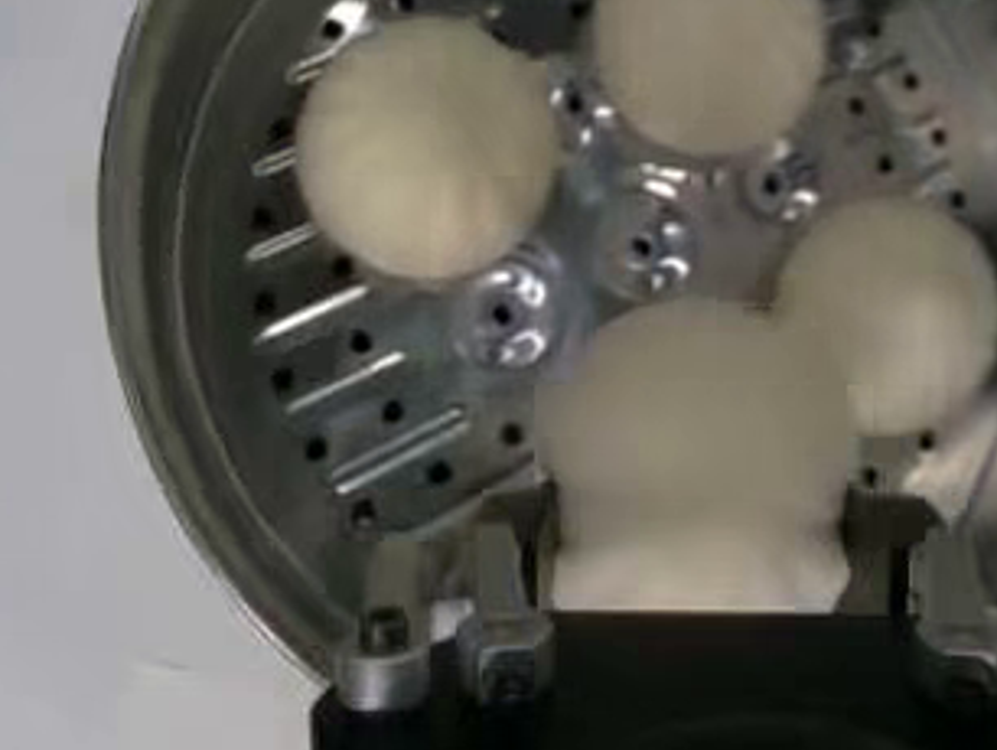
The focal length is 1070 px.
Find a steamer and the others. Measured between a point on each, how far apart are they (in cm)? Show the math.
Steamer: pixel (164, 239), depth ~ 28.2 cm
Others: pixel (428, 145), depth ~ 28.8 cm
Difference in the image plane ~ 7.3 cm
Depth difference = 28.8 - 28.2 = 0.6 cm
Straight-line distance = sqrt(difference in the image plane**2 + depth difference**2) = sqrt(7.3**2 + 0.6**2) = 7.3 cm
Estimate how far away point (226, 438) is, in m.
0.30
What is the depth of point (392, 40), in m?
0.30
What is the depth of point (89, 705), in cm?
41.5
